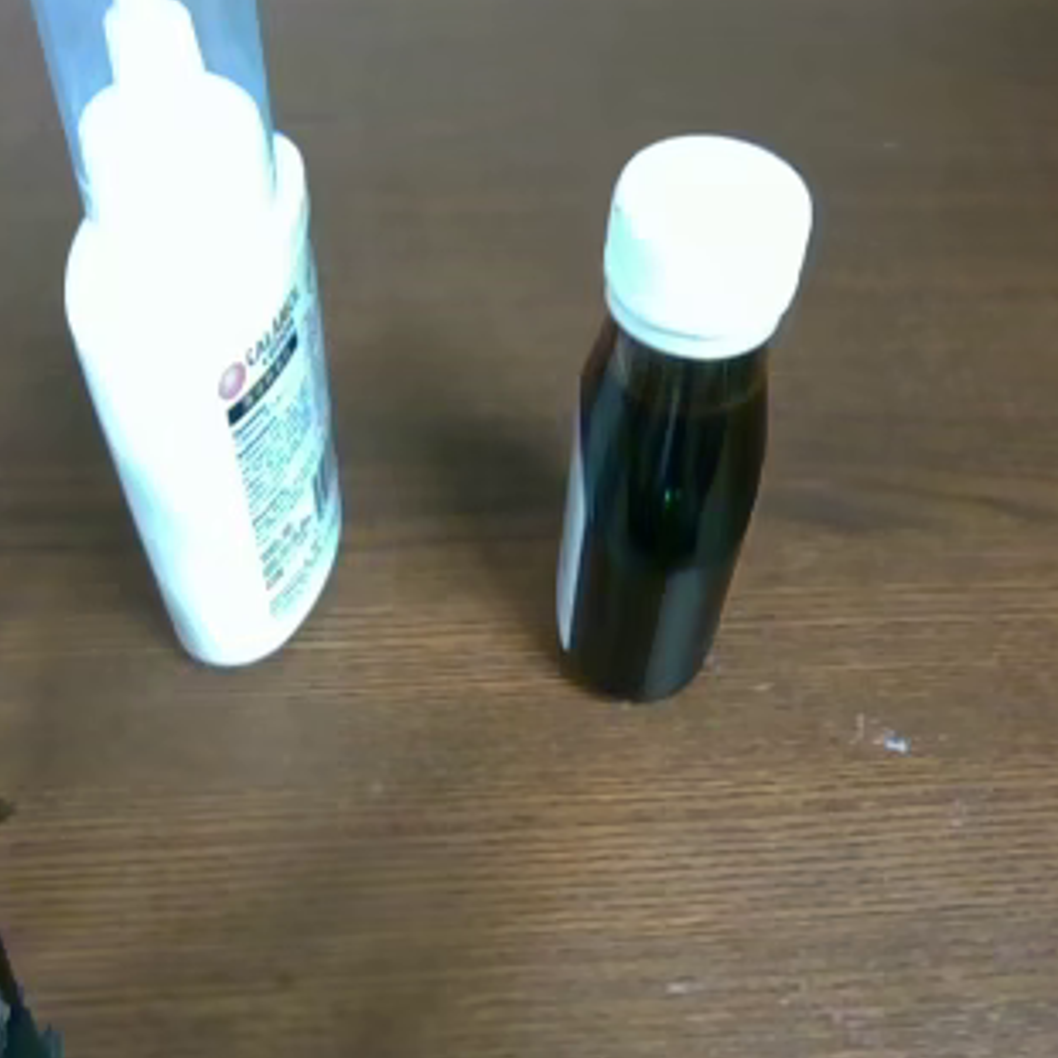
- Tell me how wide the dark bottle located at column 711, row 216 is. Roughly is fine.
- 3 cm
